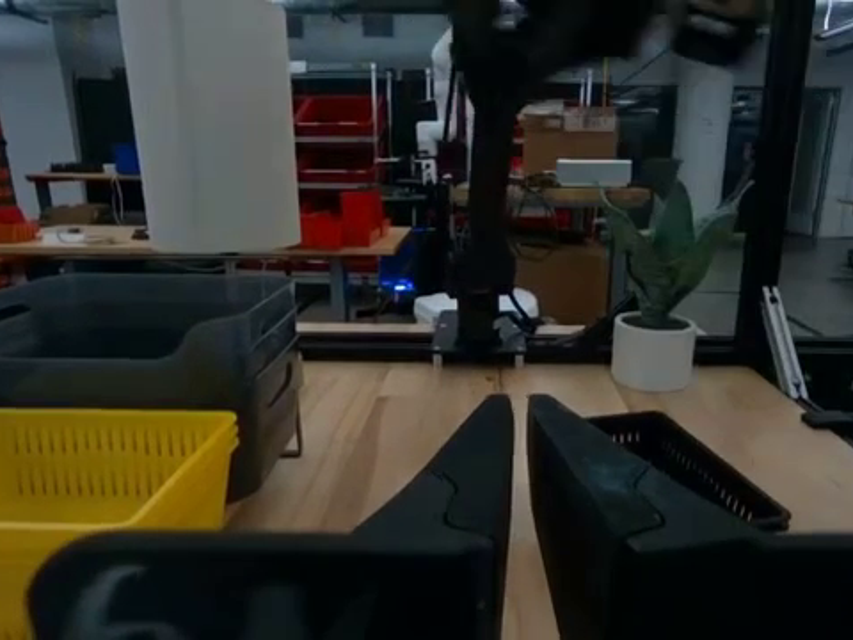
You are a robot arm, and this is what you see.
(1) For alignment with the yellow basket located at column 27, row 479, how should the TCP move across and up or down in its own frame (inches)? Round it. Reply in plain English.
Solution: In the gripper's frame, pointing the fingers straight at the yellow basket located at column 27, row 479 calls for a shift of 11 inches to the left and 6 inches down.
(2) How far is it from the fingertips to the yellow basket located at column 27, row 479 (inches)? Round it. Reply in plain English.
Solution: The separation between the fingertips and the yellow basket measures 15 inches.
